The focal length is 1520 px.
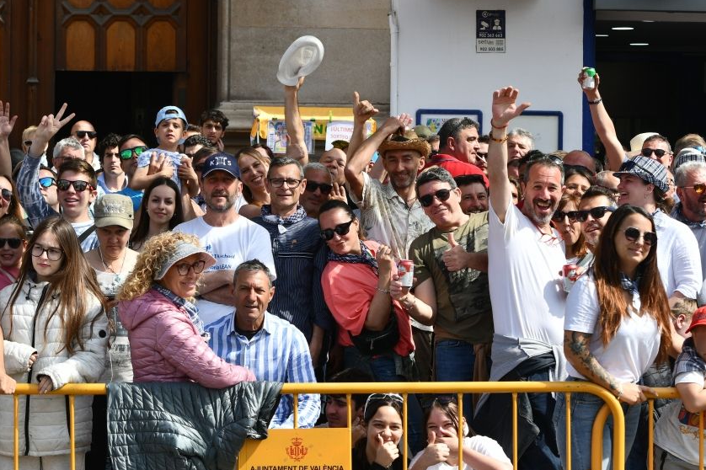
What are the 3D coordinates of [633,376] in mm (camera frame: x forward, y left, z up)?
(7536, -1374, -695)

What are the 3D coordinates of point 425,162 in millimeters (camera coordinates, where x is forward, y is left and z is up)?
(10243, -481, 488)

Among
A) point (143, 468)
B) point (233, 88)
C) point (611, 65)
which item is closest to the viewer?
point (143, 468)

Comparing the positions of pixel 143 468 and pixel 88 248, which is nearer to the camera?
pixel 143 468

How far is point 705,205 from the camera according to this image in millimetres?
10312

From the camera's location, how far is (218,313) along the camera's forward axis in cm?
834

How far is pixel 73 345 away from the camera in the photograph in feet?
24.6

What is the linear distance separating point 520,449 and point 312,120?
5.99 meters

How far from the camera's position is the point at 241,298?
305 inches

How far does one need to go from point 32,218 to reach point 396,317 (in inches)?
101

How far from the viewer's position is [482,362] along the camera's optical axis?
861cm

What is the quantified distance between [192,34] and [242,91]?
948 mm

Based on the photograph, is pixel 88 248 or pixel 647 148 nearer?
pixel 88 248

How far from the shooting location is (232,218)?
8.93 metres

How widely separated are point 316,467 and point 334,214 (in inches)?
75.9

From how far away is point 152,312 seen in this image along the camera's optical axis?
23.8 ft

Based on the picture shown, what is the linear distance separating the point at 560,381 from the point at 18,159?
6.16 m

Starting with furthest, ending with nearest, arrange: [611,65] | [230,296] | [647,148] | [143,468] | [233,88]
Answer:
[611,65] → [233,88] → [647,148] → [230,296] → [143,468]

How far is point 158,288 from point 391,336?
1.77m

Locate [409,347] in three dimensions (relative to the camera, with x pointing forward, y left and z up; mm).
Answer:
(8743, -325, -644)

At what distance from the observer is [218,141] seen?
12.4 m

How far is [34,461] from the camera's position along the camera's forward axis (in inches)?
291

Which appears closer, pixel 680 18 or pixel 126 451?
pixel 126 451
